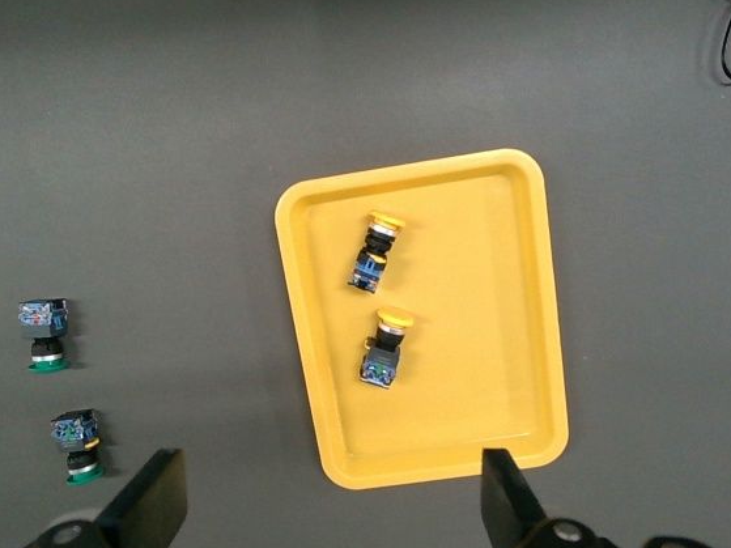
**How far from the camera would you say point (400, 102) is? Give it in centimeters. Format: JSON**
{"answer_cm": 51.5}

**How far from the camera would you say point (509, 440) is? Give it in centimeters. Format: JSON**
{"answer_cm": 56.2}

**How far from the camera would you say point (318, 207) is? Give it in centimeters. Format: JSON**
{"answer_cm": 53.0}

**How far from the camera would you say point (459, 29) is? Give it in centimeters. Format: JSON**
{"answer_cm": 50.3}

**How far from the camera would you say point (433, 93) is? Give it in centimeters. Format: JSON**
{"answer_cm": 51.3}

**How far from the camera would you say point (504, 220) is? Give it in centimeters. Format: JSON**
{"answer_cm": 52.7}

